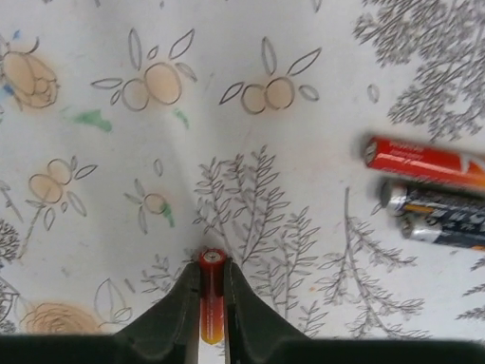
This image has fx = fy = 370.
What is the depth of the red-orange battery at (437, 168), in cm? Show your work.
Real size ≈ 1.0 cm
Edge pixels: (435, 181), (441, 149)
Size in the image = √((441 − 435)² + (181 − 149)²) = 33 px
Distance from the camera = focal length × real size / size in the image = 370 × 1.0 / 33 = 11.2 cm
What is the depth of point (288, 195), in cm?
13.3
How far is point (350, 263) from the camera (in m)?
0.145
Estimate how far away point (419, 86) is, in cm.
11.1
